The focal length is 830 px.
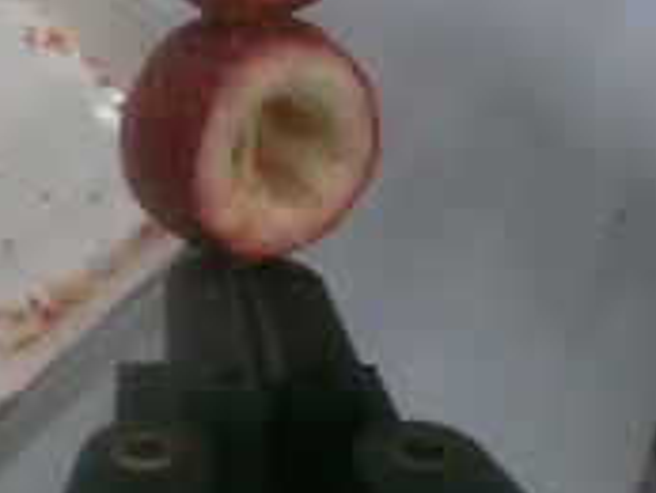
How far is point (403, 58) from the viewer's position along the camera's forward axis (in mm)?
261

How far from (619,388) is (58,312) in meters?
0.16

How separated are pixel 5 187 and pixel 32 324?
29 mm

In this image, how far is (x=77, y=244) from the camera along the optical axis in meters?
0.15

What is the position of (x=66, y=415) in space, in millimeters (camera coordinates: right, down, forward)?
(-45, 30, 137)

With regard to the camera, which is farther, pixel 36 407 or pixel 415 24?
pixel 415 24

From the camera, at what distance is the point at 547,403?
0.22 m

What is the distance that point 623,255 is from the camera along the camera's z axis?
0.27 m

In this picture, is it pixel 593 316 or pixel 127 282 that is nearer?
pixel 127 282

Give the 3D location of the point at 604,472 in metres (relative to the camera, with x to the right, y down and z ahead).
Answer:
(0.066, 0.055, 0.217)

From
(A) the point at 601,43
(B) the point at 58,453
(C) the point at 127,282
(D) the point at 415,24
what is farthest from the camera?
(A) the point at 601,43

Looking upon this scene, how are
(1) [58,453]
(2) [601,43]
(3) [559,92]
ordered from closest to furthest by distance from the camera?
(1) [58,453], (3) [559,92], (2) [601,43]

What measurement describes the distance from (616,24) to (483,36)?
92 mm

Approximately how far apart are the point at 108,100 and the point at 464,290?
10.3 cm

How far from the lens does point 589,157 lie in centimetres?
29.4

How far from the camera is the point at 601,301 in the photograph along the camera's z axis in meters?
0.26

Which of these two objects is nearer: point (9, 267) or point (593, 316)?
point (9, 267)

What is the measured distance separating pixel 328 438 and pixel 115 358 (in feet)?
0.26

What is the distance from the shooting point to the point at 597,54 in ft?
1.11

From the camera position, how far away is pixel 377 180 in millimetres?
224

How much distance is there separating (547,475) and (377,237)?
2.69 inches

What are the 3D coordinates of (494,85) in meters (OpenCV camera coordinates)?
(0.052, -0.052, 0.284)

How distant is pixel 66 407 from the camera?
0.453 ft
